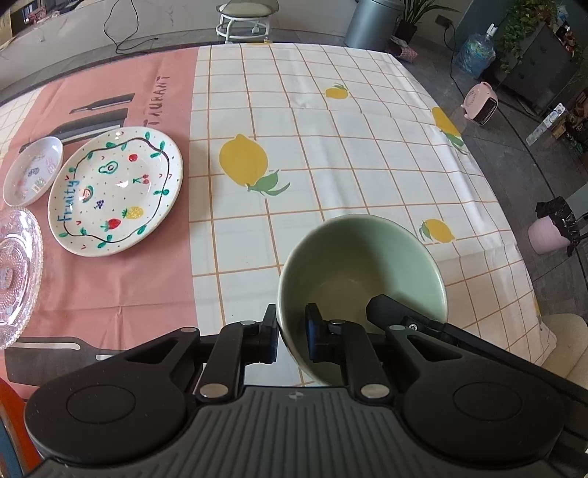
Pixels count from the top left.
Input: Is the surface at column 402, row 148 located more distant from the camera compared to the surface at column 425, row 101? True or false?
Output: False.
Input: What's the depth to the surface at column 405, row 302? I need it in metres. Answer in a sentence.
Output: Seen from the camera, the surface at column 405, row 302 lies at a depth of 0.164 m.
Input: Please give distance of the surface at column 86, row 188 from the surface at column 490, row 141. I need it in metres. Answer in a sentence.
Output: The Euclidean distance from the surface at column 86, row 188 to the surface at column 490, row 141 measures 1.751 m.
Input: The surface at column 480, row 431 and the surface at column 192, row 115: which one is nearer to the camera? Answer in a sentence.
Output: Comparing the surface at column 480, row 431 and the surface at column 192, row 115, the smaller distance from the camera belongs to the surface at column 480, row 431.
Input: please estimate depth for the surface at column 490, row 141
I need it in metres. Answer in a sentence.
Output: In camera coordinates, the surface at column 490, row 141 has a depth of 1.207 m.
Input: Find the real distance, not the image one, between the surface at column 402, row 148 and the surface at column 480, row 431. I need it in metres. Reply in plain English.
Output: Straight-line distance, the surface at column 402, row 148 to the surface at column 480, row 431: 0.341 m.
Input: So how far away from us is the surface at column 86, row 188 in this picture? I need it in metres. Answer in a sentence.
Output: The surface at column 86, row 188 is at a depth of 0.207 m.
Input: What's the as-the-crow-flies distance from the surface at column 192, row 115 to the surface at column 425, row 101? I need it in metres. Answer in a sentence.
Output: The distance from the surface at column 192, row 115 to the surface at column 425, row 101 is 0.381 m.
